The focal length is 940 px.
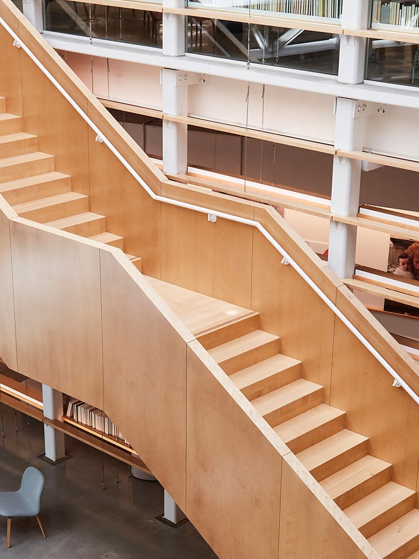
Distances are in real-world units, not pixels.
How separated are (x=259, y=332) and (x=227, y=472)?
2.00 meters

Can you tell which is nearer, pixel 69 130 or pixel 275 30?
pixel 275 30

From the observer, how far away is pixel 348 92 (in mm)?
8066

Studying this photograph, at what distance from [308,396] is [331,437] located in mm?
416

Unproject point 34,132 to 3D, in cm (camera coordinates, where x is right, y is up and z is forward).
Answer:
(-196, 164, 1048)

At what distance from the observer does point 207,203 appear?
29.9 feet

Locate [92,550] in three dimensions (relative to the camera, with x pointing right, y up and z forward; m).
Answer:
(-1.19, -2.74, 9.43)

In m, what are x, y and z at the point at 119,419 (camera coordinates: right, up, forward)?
(-0.79, -1.22, 8.20)

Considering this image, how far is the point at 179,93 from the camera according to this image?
31.3 ft

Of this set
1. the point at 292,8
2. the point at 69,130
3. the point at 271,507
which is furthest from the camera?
the point at 69,130

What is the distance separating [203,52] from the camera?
30.3 feet

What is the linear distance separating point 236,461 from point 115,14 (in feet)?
16.6

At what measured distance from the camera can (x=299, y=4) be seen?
8320 millimetres

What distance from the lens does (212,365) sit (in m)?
7.19

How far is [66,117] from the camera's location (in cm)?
1011

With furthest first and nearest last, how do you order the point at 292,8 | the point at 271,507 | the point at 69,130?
the point at 69,130 → the point at 292,8 → the point at 271,507

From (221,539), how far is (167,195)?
11.6 feet

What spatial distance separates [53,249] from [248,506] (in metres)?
2.82

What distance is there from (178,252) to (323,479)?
2.77 meters

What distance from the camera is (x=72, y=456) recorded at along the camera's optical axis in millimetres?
11206

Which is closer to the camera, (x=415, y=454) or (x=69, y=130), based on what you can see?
(x=415, y=454)

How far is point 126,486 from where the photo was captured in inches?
417

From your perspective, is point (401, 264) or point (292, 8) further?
point (401, 264)
